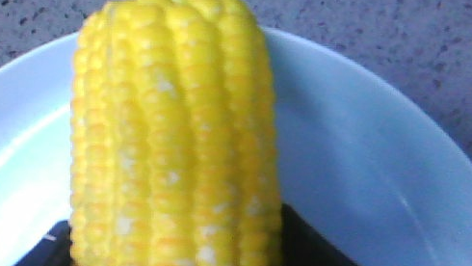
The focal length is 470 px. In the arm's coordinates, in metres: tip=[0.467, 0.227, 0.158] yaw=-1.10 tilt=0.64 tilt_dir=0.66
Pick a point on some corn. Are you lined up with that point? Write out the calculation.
Corn: pixel (175, 218)
Going straight down, the gripper lands at: (181, 253)
Offset right in the picture ≈ 0.003 m
Offset up in the picture ≈ 0.005 m
Picture right, in the arm's axes = (cos(yaw), sin(yaw)) = (cos(-1.10), sin(-1.10)) = (0.454, -0.891)
Picture up, in the arm's axes = (-sin(yaw), cos(yaw)) = (0.891, 0.454)
Move = offset right × picture right + offset up × picture up = 0.003 × (0.454, -0.891) + 0.005 × (0.891, 0.454) = (0.006, 0.000) m
Target = tip + move = (0.467, 0.227) + (0.006, 0.000) = (0.473, 0.227) m
Distance to move = √(0.006² + 0.000²) = 0.006 m
Lined up (within 0.02 m)? 0.006 < 0.02, so yes
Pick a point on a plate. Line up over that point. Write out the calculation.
Plate: pixel (372, 172)
Going straight down, the gripper lands at: (181, 253)
Offset right in the picture ≈ 0.052 m
Offset up in the picture ≈ 0.022 m
Picture right, in the arm's axes = (cos(yaw), sin(yaw)) = (cos(-1.10), sin(-1.10)) = (0.454, -0.891)
Picture up, in the arm's axes = (-sin(yaw), cos(yaw)) = (0.891, 0.454)
Move = offset right × picture right + offset up × picture up = 0.052 × (0.454, -0.891) + 0.022 × (0.891, 0.454) = (0.043, -0.036) m
Target = tip + move = (0.467, 0.227) + (0.043, -0.036) = (0.510, 0.191) m
Distance to move = √(0.043² + (-0.036)²) = 0.056 m
Lined up before the move (within 0.02 m)? 0.056 ≥ 0.02, so no
